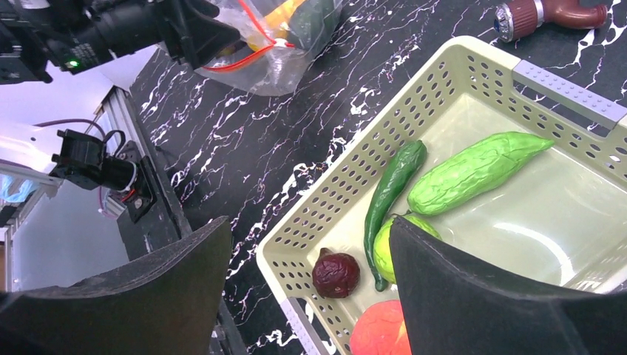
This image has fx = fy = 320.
Input: With columns numbered from the left edge, is the column shift that would bring the cucumber seen at (473,173) to the centre negative or positive?
Options: negative | positive
Output: negative
Input: Taking image rows numbered from the bottom, is the row of the cucumber seen at (473,173) minus the row of the green round fruit seen at (381,239) positive or negative?
Options: negative | positive
Output: positive
Input: Reading the photo as a north-up map, which of the cucumber seen at (473,173) or the green round fruit seen at (381,239) would you reach first when walking in from its southern edge?
Options: the green round fruit | the cucumber
Output: the green round fruit
